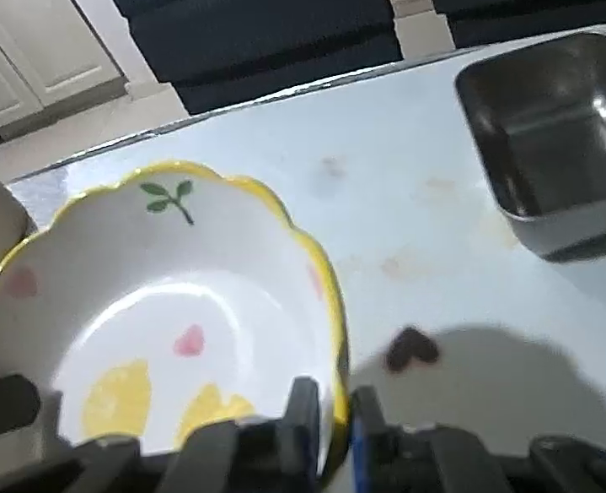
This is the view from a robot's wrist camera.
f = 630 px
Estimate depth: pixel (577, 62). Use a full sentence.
The z-distance from the camera to pixel (577, 62) is 36.7 cm.
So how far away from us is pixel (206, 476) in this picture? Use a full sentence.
The camera's distance to pixel (206, 476) comes out to 8.0 cm.
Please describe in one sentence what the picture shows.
The picture shows a white table bearing a decorated bowl with a scalloped rim, a dark metallic rectangular container and a small dark heart-shaped mark or object, with black gripper fingers in the foreground.
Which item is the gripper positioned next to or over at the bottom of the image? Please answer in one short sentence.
The gripper is at the edge of the scalloped bowl.
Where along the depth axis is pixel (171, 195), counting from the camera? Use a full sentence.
The distance from the camera to pixel (171, 195) is 20.0 cm.
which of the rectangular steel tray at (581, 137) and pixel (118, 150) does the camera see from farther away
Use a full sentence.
Seen from the camera, of the rectangular steel tray at (581, 137) and pixel (118, 150) the further one is pixel (118, 150).
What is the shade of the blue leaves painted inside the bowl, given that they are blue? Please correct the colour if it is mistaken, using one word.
Green
